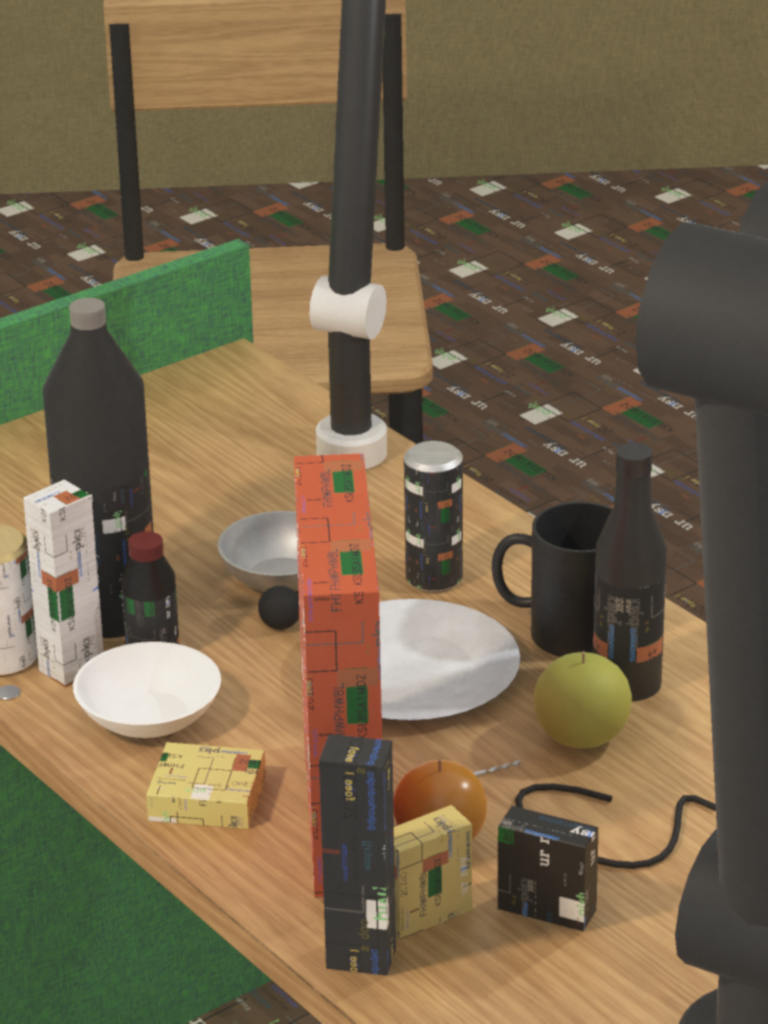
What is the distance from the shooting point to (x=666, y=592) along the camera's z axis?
4.322 meters

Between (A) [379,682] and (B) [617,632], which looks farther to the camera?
(B) [617,632]

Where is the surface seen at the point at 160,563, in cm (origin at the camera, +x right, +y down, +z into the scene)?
(-19.4, 4.5, 254.6)

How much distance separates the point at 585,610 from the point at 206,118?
3116 millimetres

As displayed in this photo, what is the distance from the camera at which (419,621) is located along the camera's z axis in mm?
2629

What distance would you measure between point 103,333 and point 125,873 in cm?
100.7

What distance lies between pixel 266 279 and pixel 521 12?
1447 mm

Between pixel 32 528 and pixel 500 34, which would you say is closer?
pixel 32 528

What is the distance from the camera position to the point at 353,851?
216.6 centimetres

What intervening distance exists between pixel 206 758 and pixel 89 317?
0.391 m

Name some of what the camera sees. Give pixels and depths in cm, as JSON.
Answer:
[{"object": "coin", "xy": [9, 692], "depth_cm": 255.5}]

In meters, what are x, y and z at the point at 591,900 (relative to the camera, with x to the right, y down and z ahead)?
(0.160, 0.300, 2.265)

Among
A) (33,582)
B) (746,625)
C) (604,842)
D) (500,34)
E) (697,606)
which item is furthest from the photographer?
(500,34)

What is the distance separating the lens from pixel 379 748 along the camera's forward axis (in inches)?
84.27

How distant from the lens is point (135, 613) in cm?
255.8

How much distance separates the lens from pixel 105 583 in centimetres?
260.0

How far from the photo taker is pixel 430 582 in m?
2.677

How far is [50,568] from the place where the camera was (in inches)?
98.63
